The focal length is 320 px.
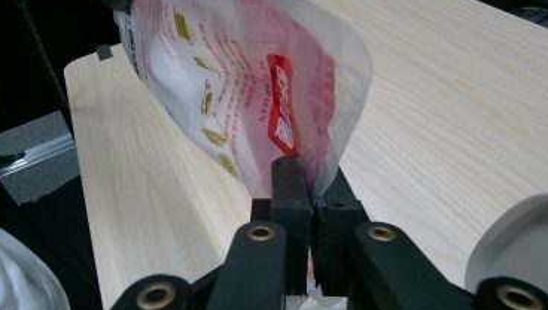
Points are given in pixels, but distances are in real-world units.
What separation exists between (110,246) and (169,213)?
0.190 ft

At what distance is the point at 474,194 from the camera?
28.4 cm

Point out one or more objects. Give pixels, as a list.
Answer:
- pouch [241, 81]

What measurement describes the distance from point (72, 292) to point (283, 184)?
1.199ft

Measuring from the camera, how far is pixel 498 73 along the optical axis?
381 millimetres

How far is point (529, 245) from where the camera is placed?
10.8cm

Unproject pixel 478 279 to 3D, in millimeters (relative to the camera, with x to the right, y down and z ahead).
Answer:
(84, 51, 131)

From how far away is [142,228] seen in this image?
0.988ft

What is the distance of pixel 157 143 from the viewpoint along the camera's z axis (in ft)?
1.222

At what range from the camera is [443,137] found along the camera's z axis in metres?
0.329

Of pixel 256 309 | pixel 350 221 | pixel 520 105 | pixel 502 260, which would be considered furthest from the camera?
pixel 520 105

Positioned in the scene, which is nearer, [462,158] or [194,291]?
[194,291]

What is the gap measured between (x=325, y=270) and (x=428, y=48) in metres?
0.432

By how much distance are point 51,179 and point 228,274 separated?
4.530ft

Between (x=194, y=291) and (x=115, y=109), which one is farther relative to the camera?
(x=115, y=109)

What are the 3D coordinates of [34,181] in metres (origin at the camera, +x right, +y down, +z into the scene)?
(-0.882, 0.097, 1.181)

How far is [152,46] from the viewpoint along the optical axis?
0.617 ft

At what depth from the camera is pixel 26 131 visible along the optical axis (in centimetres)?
134.7
